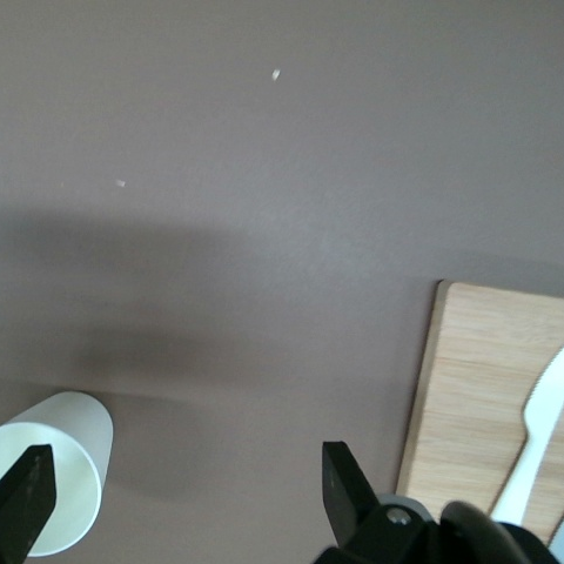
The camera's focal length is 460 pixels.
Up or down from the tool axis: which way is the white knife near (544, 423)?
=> Down.
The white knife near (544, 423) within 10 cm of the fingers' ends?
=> No.
